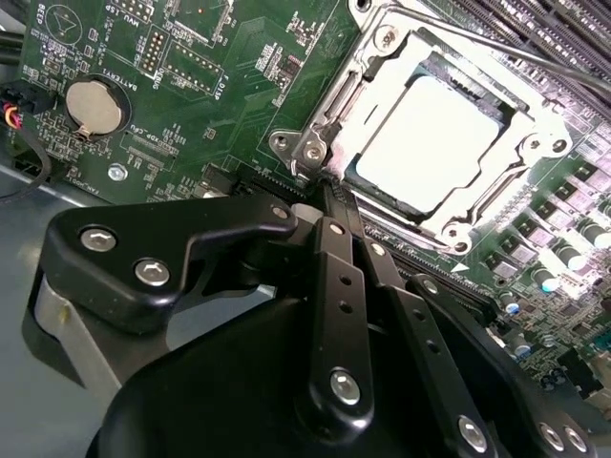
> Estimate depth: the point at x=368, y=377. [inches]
~2.7 in
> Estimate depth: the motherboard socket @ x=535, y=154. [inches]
~5.7 in
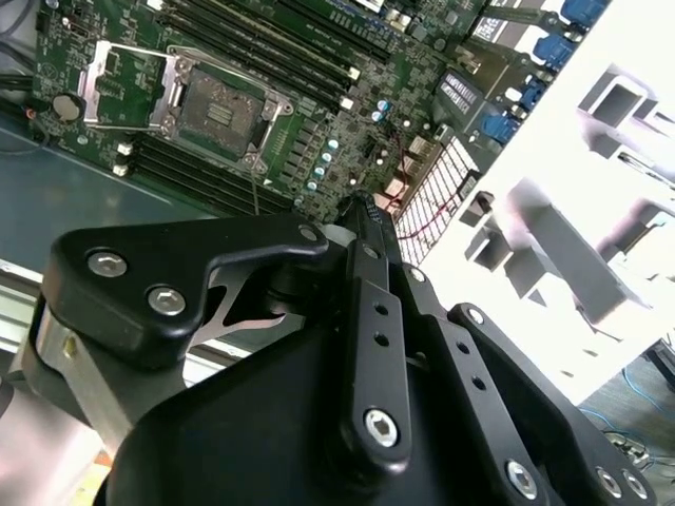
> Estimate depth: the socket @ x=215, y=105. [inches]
~13.0 in
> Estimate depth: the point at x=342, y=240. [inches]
~5.3 in
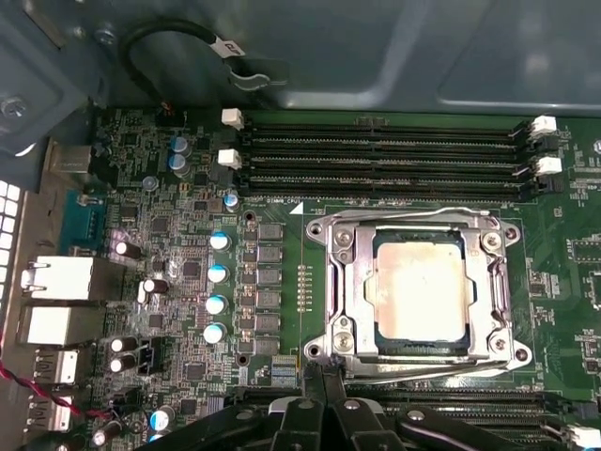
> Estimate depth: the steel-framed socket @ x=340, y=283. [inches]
~6.7 in
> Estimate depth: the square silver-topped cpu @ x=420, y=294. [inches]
~6.6 in
